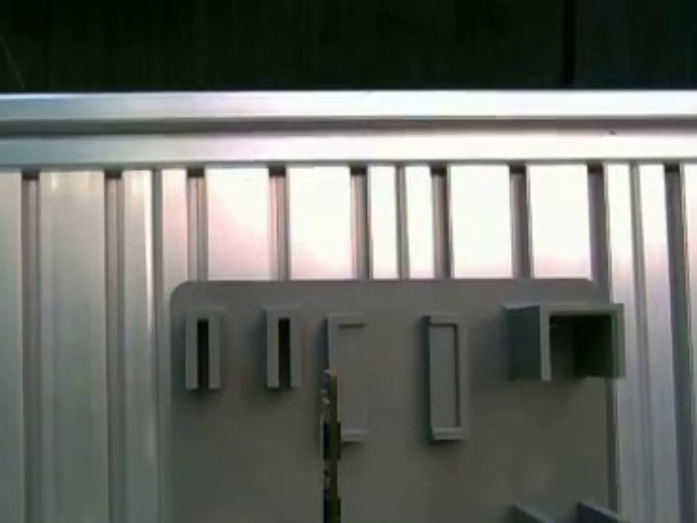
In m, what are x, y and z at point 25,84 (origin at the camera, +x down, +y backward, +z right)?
(-0.273, -1.134, -0.497)

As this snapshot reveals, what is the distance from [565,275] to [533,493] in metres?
0.11

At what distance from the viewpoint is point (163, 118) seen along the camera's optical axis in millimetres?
360

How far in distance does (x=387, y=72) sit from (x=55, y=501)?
0.99 m

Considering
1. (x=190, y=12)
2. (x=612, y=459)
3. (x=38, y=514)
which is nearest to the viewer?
(x=38, y=514)

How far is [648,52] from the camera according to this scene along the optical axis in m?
1.29

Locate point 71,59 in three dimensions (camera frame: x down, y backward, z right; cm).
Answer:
(-31.2, -114.7, -42.9)

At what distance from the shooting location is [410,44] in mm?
1222

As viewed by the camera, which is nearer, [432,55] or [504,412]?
[504,412]

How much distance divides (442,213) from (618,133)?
0.10m

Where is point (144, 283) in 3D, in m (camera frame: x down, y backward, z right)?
(0.010, -0.351, -0.097)

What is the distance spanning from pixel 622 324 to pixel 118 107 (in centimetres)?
25.1

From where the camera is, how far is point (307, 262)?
1.186ft

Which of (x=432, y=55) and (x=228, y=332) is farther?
(x=432, y=55)

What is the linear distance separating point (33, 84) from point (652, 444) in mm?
1055

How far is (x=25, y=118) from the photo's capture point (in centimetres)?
35.0

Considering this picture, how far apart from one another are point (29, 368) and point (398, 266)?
0.18 meters

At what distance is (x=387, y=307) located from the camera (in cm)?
35.8

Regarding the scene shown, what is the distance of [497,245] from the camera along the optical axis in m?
0.38

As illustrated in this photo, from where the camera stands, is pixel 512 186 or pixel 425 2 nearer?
pixel 512 186

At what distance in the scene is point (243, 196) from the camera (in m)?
0.36

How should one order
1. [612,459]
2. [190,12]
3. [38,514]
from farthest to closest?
[190,12]
[612,459]
[38,514]

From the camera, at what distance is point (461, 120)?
38.1cm
